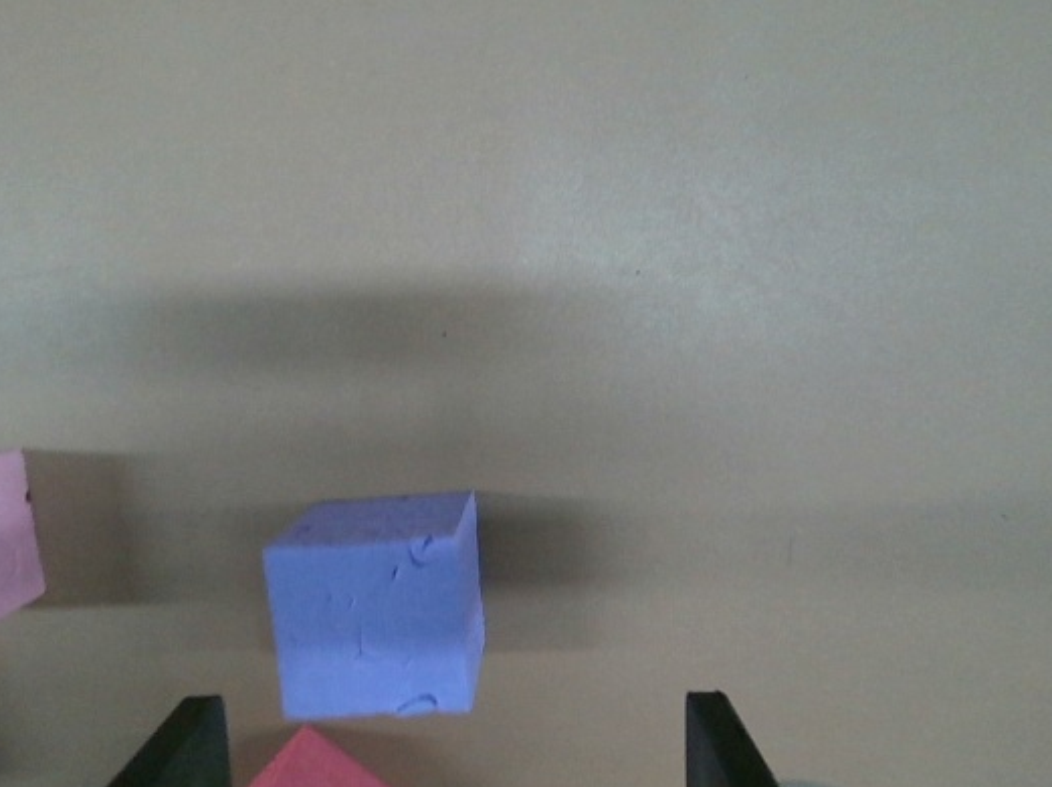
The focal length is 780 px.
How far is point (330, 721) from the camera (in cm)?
31.8
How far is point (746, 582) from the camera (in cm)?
30.3
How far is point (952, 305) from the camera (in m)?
0.285
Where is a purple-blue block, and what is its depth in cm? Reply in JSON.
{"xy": [372, 580], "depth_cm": 24.6}
